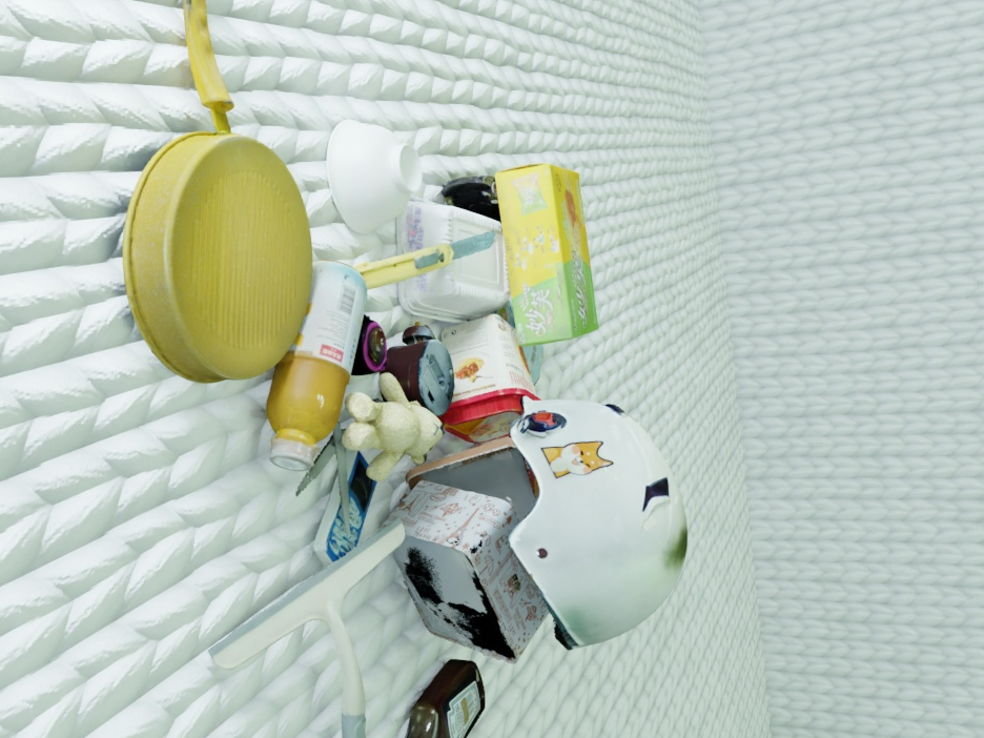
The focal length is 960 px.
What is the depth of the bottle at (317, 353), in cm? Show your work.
Edges: (341, 263), (287, 469)
Actual size across the view ≈ 18.8 cm
Size in the image = sqrt((341 - 287)^2 + (469 - 263)^2) = 213 px
Distance from the camera = focal length * actual size / size in the image = 960 * 18.8 / 213 = 84.7 cm
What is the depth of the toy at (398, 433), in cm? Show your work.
Edges: (360, 392), (417, 464)
Actual size across the view ≈ 8.7 cm
Size in the image = sqrt((417 - 360)^2 + (464 - 392)^2) = 92 px
Distance from the camera = focal length * actual size / size in the image = 960 * 8.7 / 92 = 90.8 cm
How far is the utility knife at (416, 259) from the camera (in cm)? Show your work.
Edges: (361, 277), (493, 243)
Actual size across the view ≈ 14.3 cm
Size in the image = sqrt((493 - 361)^2 + (277 - 243)^2) = 136 px
Distance from the camera = focal length * actual size / size in the image = 960 * 14.3 / 136 = 100.9 cm
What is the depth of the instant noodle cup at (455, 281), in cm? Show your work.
Edges: (450, 205), (450, 322)
Actual size across the view ≈ 13.5 cm
Size in the image = 322 - 205 = 117 px
Distance from the camera = focal length * actual size / size in the image = 960 * 13.5 / 117 = 110.8 cm
